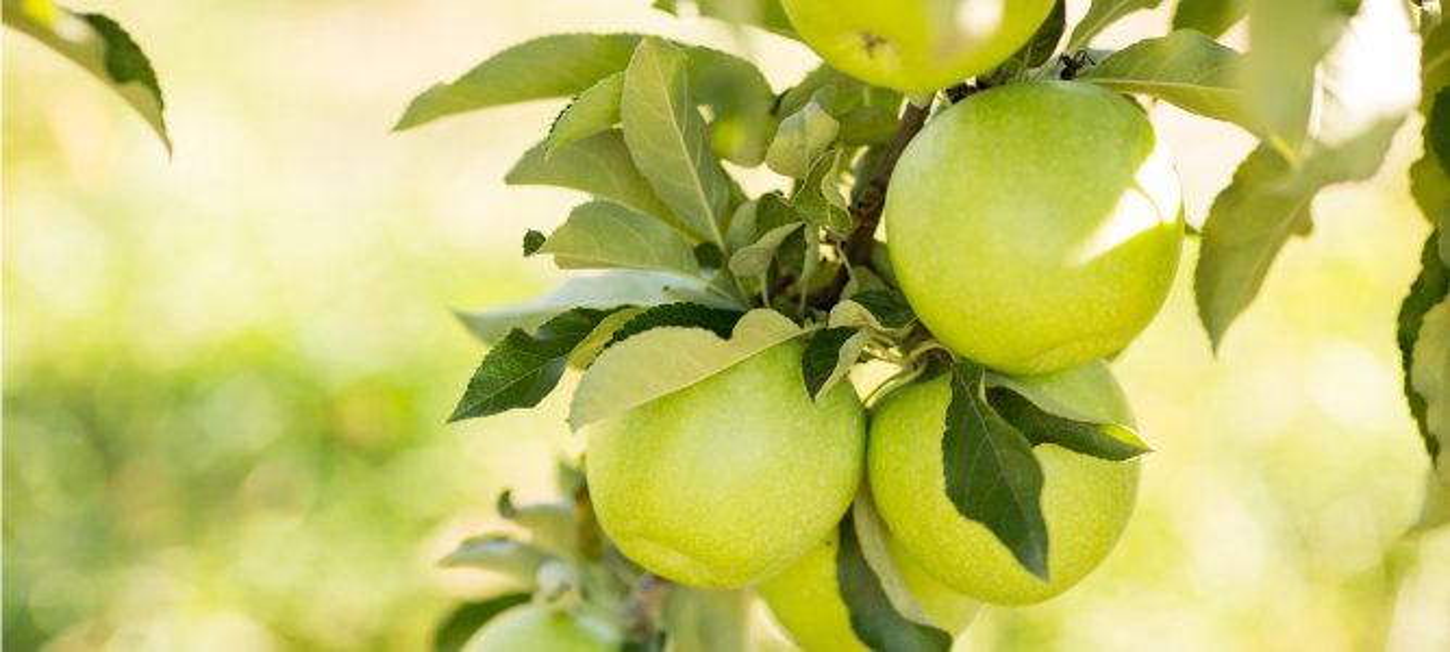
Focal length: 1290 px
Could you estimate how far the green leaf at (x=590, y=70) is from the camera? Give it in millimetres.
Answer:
Measured from the camera, the green leaf at (x=590, y=70) is 382 mm away.
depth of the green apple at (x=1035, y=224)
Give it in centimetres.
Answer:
In camera coordinates, the green apple at (x=1035, y=224) has a depth of 30.1 cm.
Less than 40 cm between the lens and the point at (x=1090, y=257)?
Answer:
yes
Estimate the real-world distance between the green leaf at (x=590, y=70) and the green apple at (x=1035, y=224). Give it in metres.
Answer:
The green leaf at (x=590, y=70) and the green apple at (x=1035, y=224) are 0.148 m apart.
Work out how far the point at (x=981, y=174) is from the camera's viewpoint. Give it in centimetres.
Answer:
The camera is separated from the point at (x=981, y=174) by 30.4 cm.
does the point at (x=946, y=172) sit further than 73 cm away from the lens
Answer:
no
